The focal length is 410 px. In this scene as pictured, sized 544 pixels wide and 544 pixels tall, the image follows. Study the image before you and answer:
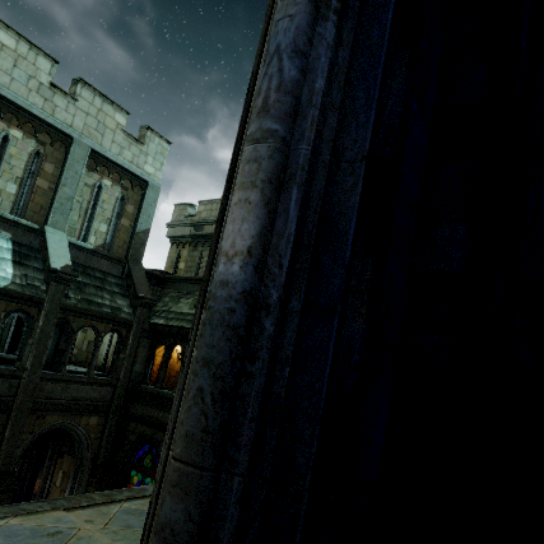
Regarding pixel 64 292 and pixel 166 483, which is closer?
pixel 166 483

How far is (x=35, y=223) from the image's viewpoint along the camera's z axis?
1474 centimetres

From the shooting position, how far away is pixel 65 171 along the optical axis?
1531cm

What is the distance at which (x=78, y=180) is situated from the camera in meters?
15.6

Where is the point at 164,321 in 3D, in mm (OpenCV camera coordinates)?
(-3965, 1964, 15714)

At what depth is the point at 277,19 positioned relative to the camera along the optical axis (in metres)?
1.41

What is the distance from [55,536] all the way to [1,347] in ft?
76.9

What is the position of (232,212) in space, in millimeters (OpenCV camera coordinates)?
(-111, -171, 1249)

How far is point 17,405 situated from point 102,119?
10.5m

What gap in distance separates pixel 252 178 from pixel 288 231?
0.64 ft

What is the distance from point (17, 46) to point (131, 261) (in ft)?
25.0

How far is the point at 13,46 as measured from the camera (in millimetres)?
14207

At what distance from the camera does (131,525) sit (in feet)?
11.5

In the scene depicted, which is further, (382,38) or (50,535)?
(50,535)

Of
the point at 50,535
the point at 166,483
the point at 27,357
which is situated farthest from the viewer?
the point at 27,357

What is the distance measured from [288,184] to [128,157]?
57.4ft

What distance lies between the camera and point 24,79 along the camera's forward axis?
14435 millimetres

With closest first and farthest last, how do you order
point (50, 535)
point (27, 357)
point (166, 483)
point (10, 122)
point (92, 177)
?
point (166, 483)
point (50, 535)
point (27, 357)
point (10, 122)
point (92, 177)

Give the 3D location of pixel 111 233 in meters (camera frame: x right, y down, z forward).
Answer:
(-6.29, -1.41, 17.06)

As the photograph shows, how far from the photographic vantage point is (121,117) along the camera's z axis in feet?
56.0

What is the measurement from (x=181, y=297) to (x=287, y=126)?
1639cm

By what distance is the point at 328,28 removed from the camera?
4.42ft

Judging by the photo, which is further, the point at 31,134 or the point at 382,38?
the point at 31,134
